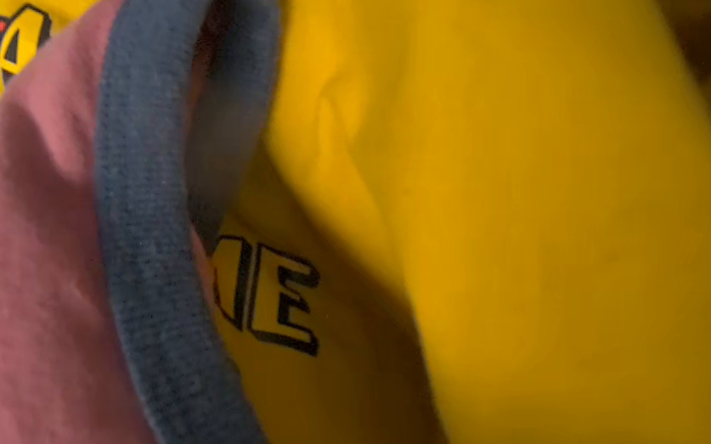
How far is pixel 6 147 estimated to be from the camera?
79mm

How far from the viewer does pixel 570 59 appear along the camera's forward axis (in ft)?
0.312

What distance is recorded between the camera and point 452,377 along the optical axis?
0.105m

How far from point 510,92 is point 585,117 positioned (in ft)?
0.034

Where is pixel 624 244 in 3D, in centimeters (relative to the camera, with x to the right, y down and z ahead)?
(3.6, 0.4, 9.7)

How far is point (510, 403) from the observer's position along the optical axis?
0.336 feet

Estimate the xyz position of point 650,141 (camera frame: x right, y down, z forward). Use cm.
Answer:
(3.8, -1.0, 9.6)

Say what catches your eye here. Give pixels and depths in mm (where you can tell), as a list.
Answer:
- salmon-red shirt [15, 393]
- navy collar [172, 304]
- yellow shirt [544, 128]: 96 mm

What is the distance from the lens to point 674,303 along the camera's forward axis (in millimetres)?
98

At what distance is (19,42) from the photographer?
0.463ft

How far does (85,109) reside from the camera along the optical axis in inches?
3.26

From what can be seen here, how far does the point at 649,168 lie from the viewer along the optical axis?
9.6 cm

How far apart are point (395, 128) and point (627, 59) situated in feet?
0.103
